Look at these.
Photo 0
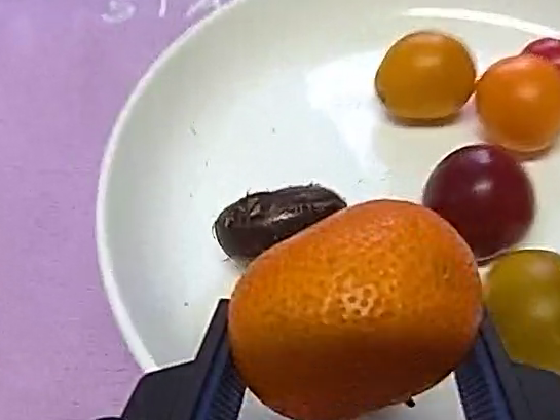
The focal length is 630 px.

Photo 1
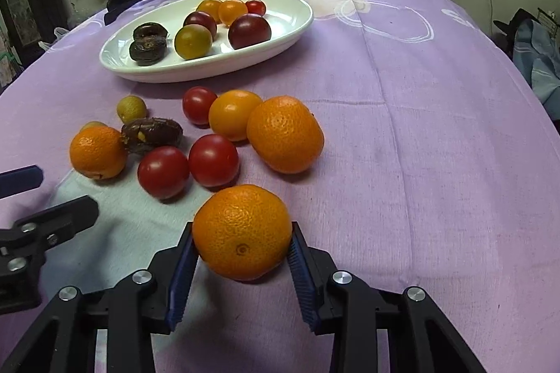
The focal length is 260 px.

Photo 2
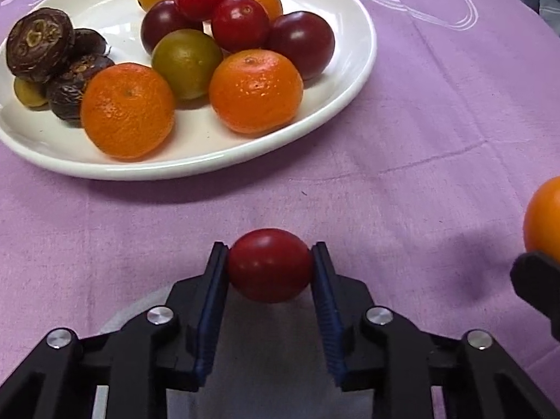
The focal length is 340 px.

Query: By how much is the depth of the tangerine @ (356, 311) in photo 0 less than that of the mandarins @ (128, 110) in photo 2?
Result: 3.9 centimetres.
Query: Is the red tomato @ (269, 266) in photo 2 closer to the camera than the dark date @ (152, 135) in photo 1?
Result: Yes.
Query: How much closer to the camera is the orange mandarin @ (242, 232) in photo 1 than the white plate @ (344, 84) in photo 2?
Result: 6.4 centimetres.
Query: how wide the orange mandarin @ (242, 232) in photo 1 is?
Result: 4.1 centimetres.
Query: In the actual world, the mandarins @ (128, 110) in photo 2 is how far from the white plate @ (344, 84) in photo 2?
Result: 10.2 centimetres.
